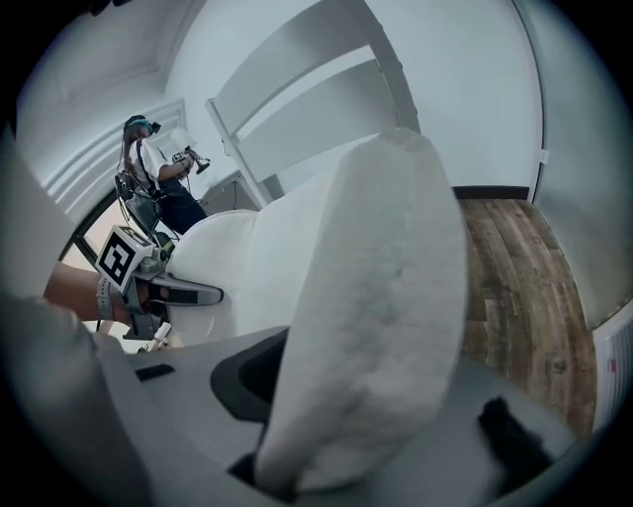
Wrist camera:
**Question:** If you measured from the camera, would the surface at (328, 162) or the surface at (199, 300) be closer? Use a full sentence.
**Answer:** Depth-wise, of the surface at (328, 162) and the surface at (199, 300), the nearer is the surface at (199, 300).

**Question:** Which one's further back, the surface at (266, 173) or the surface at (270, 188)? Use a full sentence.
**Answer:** Checking the surface at (266, 173) against the surface at (270, 188), the farther from the camera turns out to be the surface at (270, 188).

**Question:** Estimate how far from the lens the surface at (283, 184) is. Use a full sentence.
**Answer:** The distance from the camera to the surface at (283, 184) is 1.498 m.

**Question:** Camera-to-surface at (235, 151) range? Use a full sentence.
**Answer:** In camera coordinates, the surface at (235, 151) has a depth of 0.276 m.

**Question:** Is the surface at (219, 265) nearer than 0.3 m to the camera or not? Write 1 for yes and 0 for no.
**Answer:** 1

